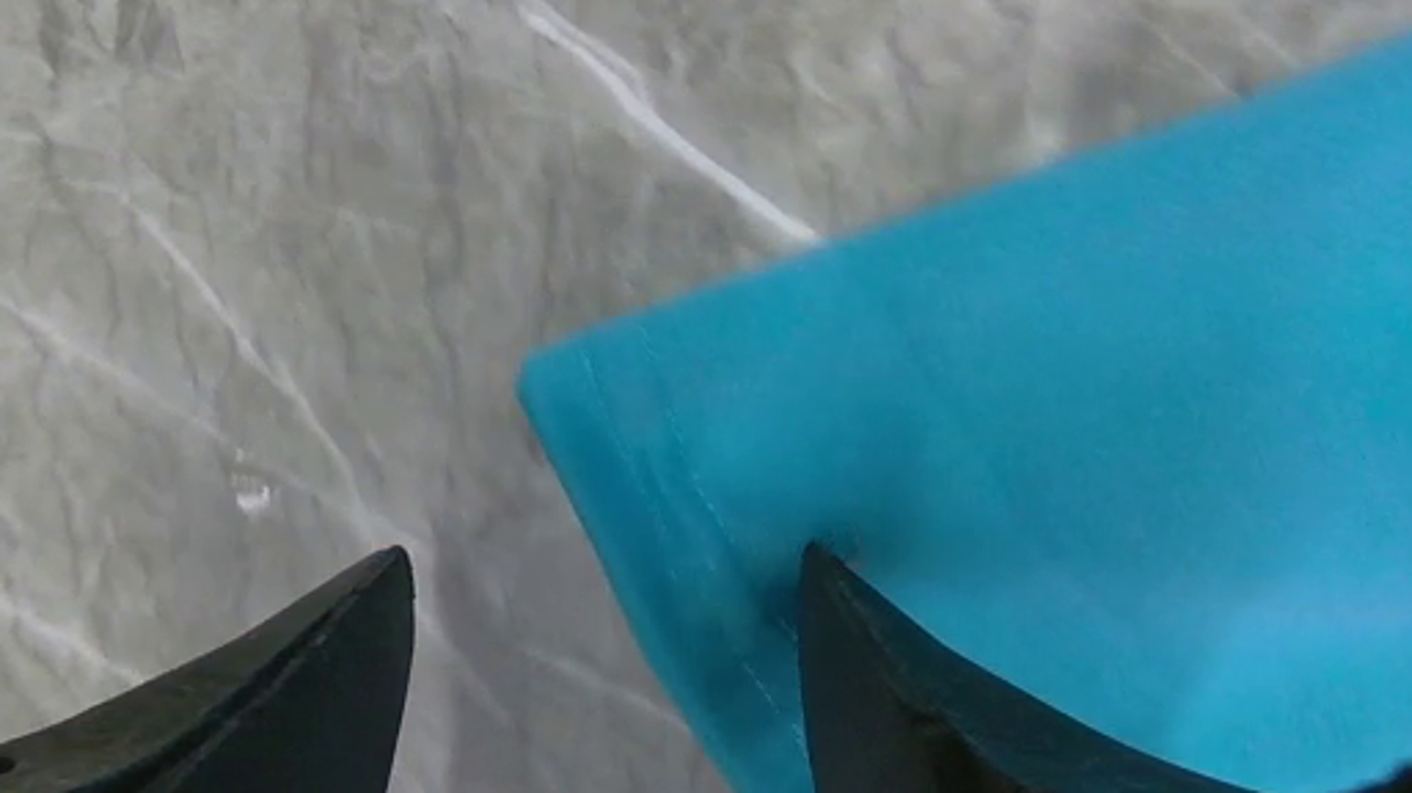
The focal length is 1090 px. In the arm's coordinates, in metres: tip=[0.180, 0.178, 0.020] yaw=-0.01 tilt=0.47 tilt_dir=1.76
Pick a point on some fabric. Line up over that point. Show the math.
Fabric: at (1140, 408)
Where the gripper would land: (610, 535)
Offset right in the picture ~ 0.070 m
Offset up in the picture ~ 0.024 m
Picture right, in the arm's axes = (cos(yaw), sin(yaw)) = (cos(-0.01), sin(-0.01)) = (1.000, -0.010)
Picture up, in the arm's axes = (-sin(yaw), cos(yaw)) = (0.010, 1.000)
Move = offset right * picture right + offset up * picture up = 0.070 * (1.000, -0.010) + 0.024 * (0.010, 1.000) = (0.070, 0.023) m
Target = tip + move = (0.180, 0.178) + (0.070, 0.023) = (0.250, 0.201) m
Length of the move = sqrt(0.070**2 + 0.023**2) = 0.074 m
Lined up already (within 0.02 m)? 0.074 >= 0.02, so no
